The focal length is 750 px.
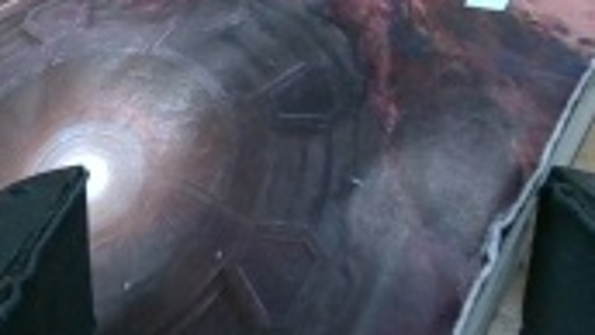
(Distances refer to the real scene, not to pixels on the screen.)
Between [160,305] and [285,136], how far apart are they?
0.111ft

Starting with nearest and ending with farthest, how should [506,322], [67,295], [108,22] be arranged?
[67,295], [506,322], [108,22]

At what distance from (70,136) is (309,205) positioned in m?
0.04

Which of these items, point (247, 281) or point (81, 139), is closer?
point (247, 281)

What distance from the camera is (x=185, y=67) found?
0.402ft

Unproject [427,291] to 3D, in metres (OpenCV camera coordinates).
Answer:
(0.015, 0.014, 0.087)

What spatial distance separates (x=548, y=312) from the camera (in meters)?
0.09

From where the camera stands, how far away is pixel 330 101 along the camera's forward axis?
0.366 ft

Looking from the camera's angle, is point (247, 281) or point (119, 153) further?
point (119, 153)

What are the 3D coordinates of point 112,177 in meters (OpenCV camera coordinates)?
(-0.028, 0.002, 0.112)

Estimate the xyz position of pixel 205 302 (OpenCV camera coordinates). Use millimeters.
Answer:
(-11, 16, 88)

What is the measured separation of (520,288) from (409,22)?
0.04m

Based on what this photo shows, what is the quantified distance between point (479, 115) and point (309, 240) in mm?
28

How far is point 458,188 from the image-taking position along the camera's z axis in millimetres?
93

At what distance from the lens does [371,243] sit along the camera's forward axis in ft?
0.33

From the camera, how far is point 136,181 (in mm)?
111

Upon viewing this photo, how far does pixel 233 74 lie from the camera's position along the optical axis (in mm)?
119

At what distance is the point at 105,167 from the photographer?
11.2cm

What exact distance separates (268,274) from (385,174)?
0.080 ft

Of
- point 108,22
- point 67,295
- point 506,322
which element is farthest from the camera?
point 108,22

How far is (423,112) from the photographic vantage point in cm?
10.6

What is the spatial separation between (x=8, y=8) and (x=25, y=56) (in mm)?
13

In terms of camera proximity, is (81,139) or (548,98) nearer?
(548,98)
